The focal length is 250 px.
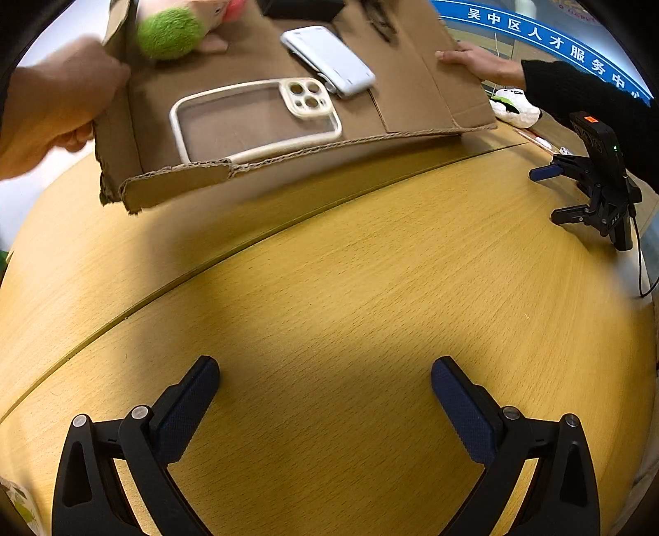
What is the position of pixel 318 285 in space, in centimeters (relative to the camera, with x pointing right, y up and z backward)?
(-0.4, -0.1, -14.8)

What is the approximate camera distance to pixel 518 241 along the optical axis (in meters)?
0.176

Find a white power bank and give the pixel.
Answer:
(329,59)

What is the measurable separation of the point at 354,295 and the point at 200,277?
0.329 feet

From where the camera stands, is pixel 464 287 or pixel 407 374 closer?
pixel 407 374

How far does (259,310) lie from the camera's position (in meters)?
0.139

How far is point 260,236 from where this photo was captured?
17.2 centimetres

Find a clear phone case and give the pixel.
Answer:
(255, 120)

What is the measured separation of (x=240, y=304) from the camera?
0.141 meters

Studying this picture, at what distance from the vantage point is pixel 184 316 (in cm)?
13.6

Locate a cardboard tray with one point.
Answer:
[412, 83]

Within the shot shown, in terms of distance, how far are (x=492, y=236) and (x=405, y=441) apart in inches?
6.85

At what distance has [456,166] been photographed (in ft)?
0.807

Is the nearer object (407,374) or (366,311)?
(407,374)

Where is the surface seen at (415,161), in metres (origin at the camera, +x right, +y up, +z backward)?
(0.099, 0.135, -0.243)

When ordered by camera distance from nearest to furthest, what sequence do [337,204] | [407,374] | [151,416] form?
[151,416] < [407,374] < [337,204]

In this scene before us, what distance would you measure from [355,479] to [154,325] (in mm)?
142

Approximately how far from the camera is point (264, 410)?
107mm

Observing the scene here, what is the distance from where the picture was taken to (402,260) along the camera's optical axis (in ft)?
0.524

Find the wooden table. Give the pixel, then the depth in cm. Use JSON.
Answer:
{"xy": [329, 288], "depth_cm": 14.7}

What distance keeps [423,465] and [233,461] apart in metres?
0.088
